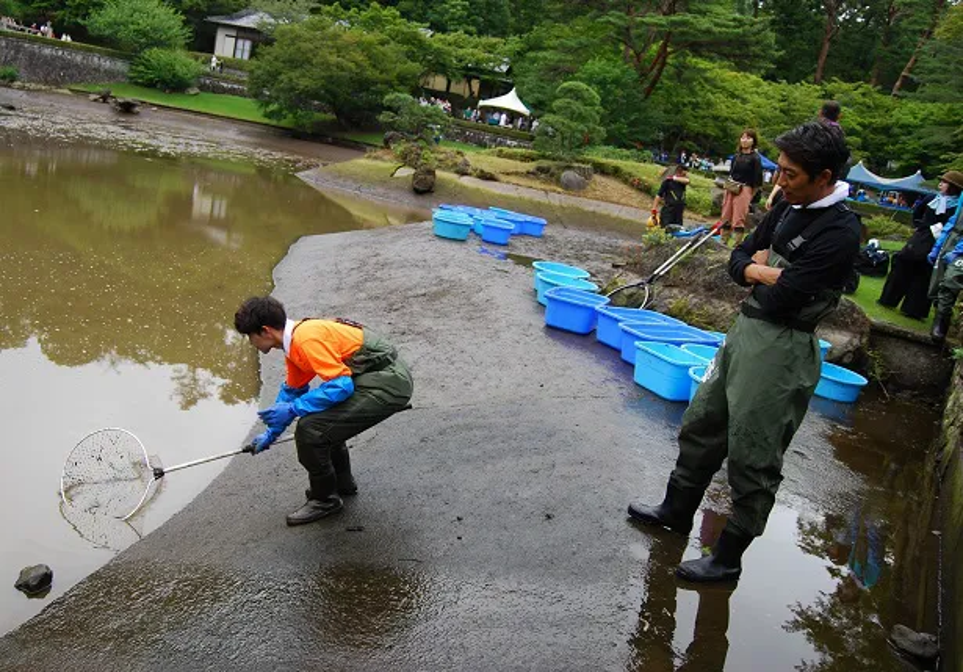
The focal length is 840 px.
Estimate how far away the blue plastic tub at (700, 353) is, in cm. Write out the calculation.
Endpoints: (679, 347), (716, 353)
Physical size ≈ 30.0 cm
Size in the image = sqrt((716 - 679)^2 + (353 - 347)^2) = 37 px
Depth = focal length * physical size / size in the image = 840 * 30.0 / 37 = 681.1 cm
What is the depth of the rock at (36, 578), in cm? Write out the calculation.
Endpoints: (15, 580), (52, 580)
Physical size ≈ 16.3 cm
Size in the image = 52 - 15 = 37 px
Depth = focal length * physical size / size in the image = 840 * 16.3 / 37 = 370.1 cm
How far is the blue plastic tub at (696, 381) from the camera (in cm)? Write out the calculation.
Endpoints: (709, 367), (689, 402)
Physical size ≈ 28.8 cm
Size in the image = sqrt((709 - 689)^2 + (402 - 367)^2) = 40 px
Depth = focal length * physical size / size in the image = 840 * 28.8 / 40 = 604.8 cm
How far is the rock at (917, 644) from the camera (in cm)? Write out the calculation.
Endpoints: (889, 635), (939, 651)
Physical size ≈ 21.8 cm
Size in the image = sqrt((939 - 889)^2 + (651 - 635)^2) = 52 px
Depth = focal length * physical size / size in the image = 840 * 21.8 / 52 = 352.2 cm
